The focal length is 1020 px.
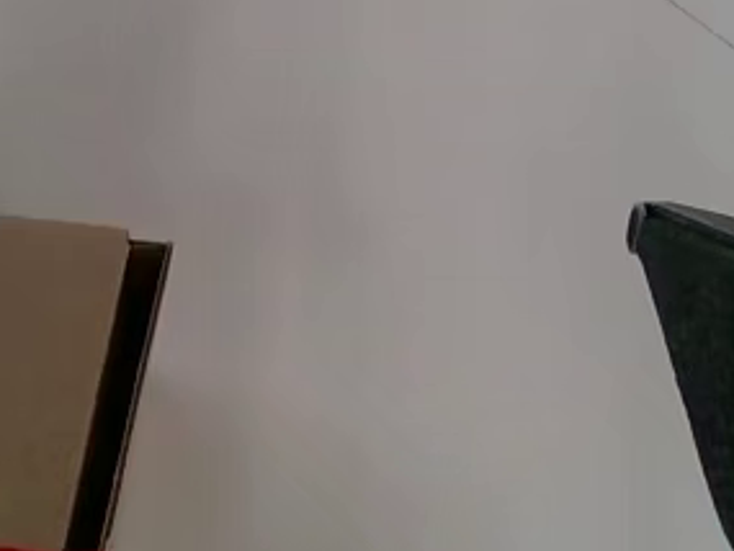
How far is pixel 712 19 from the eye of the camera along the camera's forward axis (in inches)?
13.10

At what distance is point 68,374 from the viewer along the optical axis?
0.170m

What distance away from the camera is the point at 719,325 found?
92 mm

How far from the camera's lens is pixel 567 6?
1.071ft

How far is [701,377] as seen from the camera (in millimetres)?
97

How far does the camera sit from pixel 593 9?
0.327 m

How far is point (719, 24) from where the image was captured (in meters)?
0.332
